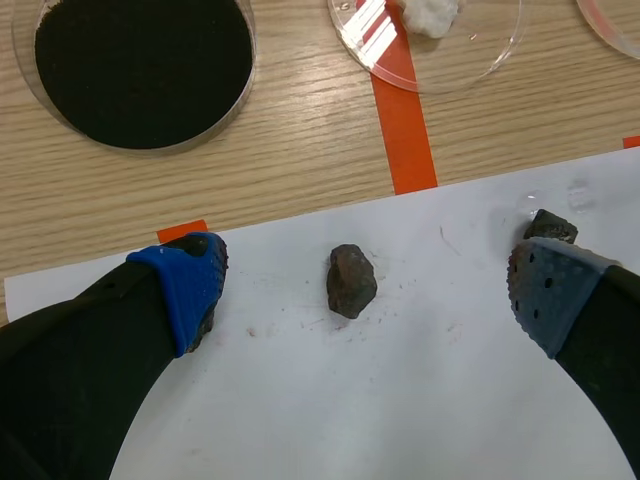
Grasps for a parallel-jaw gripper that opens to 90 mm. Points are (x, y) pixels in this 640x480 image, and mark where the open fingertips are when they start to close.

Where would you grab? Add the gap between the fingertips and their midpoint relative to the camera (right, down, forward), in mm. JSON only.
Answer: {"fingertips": [[304, 279], [393, 280]], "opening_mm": 38, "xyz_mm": [11, 14, 164]}

